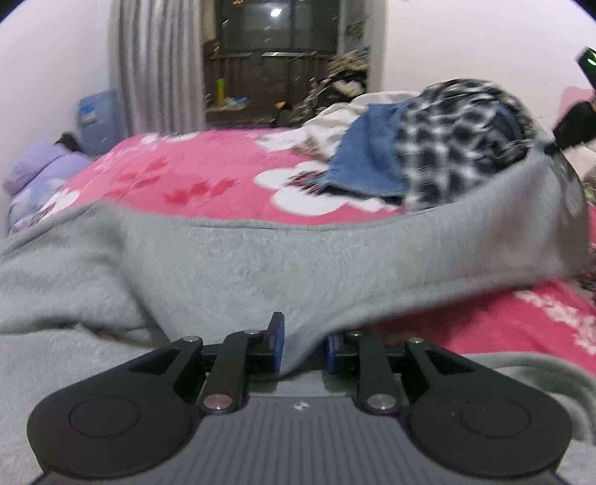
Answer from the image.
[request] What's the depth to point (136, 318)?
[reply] Somewhere near 5.7 inches.
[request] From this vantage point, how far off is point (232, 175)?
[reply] Around 17.2 inches.
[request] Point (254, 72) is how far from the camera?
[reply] About 104.4 inches from the camera.
